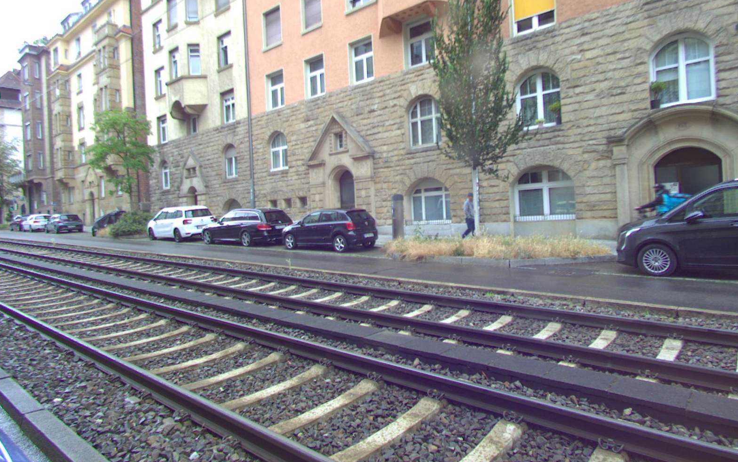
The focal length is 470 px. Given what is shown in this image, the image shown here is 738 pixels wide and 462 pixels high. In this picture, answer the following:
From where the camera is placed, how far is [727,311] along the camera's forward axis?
862cm

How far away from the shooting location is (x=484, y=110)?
39.8 feet

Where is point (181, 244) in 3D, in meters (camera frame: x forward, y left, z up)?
(22.07, 8.85, -0.61)

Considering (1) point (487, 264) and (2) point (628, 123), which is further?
(2) point (628, 123)

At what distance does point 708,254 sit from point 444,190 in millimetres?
10571

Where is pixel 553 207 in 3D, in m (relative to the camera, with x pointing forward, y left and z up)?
(15.95, -6.30, 0.79)

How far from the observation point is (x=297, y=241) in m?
16.7

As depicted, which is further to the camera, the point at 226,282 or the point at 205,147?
the point at 205,147

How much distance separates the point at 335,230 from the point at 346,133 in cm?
696

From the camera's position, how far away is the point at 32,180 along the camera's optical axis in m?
50.7

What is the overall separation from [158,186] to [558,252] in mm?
29905

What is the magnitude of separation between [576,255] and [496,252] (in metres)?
1.94

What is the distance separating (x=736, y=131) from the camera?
1215 cm

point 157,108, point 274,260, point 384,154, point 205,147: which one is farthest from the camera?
point 157,108

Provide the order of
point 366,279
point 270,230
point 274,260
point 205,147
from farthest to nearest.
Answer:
point 205,147
point 270,230
point 274,260
point 366,279

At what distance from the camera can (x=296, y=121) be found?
23511 mm

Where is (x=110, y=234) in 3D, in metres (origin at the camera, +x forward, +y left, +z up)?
(27.11, 14.93, -0.20)

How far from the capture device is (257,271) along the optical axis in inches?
450

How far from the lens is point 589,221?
14646 millimetres

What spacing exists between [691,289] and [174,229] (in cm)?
2039

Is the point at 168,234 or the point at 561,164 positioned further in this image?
the point at 168,234

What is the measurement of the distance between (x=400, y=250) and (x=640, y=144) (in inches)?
301

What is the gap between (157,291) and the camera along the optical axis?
8.70m
